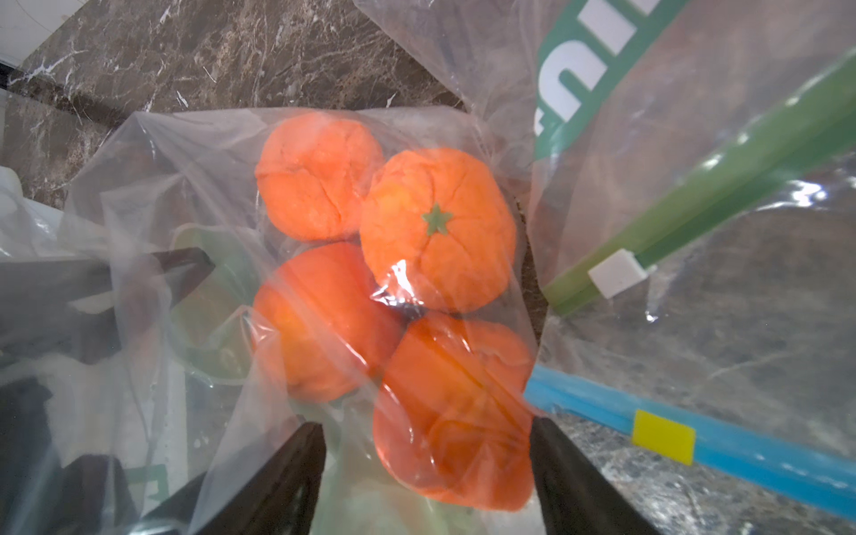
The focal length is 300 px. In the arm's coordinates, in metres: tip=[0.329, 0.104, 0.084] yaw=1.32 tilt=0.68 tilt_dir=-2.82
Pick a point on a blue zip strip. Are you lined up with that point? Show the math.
Blue zip strip: pixel (762, 459)
Going straight down, the gripper lands at: (447, 416)
Gap right in the image ≈ 0.086 m
Gap up in the image ≈ 0.002 m
Image right, in the arm's axes = (cos(yaw), sin(yaw)) = (cos(1.32), sin(1.32)) = (0.248, 0.969)
Image up, in the arm's axes = (-sin(yaw), cos(yaw)) = (-0.969, 0.248)
Move = gap right * image right + gap up * image up = 0.086 * (0.248, 0.969) + 0.002 * (-0.969, 0.248) = (0.019, 0.084) m
New position = tip + move = (0.329, 0.104) + (0.019, 0.084) = (0.348, 0.188) m
Length of the move = sqrt(0.019^2 + 0.084^2) = 0.086 m
Lined up (within 0.02 m)? 0.086 >= 0.02, so no
